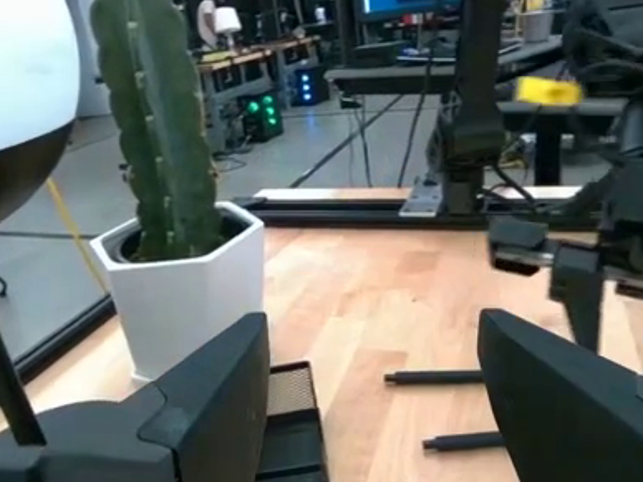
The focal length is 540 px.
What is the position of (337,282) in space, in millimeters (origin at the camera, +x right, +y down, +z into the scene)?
(18, 48, 628)

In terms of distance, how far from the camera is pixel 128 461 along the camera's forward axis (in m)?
0.048

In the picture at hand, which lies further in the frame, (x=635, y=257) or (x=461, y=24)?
(x=461, y=24)

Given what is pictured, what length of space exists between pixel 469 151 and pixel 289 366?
1.347 ft

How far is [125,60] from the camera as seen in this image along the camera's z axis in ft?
1.255

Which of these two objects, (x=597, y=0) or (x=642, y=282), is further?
(x=597, y=0)

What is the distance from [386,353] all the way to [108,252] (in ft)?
0.838

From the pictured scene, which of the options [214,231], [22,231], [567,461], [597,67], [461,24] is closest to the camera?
[567,461]

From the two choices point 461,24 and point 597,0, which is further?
point 461,24

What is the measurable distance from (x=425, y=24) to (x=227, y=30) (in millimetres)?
3828

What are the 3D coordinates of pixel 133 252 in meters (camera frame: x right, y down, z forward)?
(-0.160, 0.010, 0.457)

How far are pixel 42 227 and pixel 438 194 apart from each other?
11.977 ft

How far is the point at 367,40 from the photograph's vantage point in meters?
1.385

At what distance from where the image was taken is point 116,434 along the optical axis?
61 millimetres

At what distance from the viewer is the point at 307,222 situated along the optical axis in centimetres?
80.5

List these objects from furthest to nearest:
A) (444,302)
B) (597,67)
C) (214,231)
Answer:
(444,302) > (214,231) > (597,67)

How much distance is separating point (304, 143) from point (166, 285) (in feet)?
14.629

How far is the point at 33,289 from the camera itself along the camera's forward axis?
2.837 m

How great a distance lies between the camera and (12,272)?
3.076 meters

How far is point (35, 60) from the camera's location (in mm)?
241

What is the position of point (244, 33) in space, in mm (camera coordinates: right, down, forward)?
(-755, -2033, 5225)

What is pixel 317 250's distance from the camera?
0.723 metres

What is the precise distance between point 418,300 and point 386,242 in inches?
6.34
